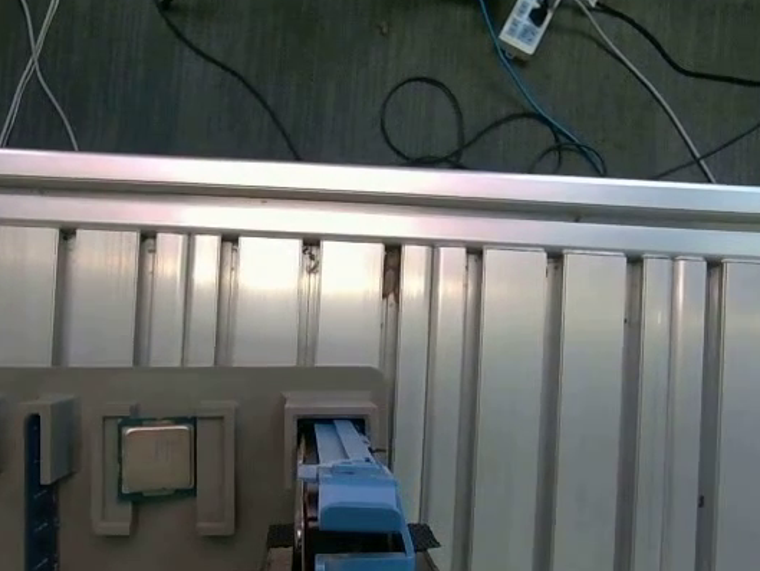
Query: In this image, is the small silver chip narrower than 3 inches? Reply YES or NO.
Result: YES.
